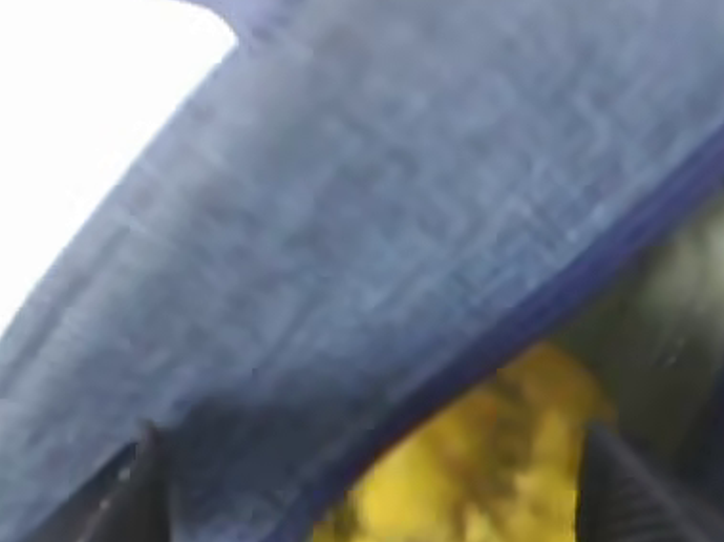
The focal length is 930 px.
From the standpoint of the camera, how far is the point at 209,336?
0.118 meters

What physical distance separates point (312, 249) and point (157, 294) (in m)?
0.019

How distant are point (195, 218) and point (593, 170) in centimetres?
4.8

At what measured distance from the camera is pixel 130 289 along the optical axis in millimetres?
113

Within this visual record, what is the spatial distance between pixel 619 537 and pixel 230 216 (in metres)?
0.057

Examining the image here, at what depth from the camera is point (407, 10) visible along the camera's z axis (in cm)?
10.7

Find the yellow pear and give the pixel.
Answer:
(470, 529)

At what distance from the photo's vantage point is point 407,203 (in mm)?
114

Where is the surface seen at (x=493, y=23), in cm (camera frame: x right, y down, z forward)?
(1.5, -2.8, 10.8)

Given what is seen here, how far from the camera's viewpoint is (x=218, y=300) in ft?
0.380

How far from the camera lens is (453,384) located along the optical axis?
0.131 metres

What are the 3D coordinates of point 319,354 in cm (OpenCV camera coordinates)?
(-0.6, 1.1, 12.3)

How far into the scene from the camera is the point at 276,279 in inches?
4.57

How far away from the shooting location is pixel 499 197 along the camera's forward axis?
0.115m
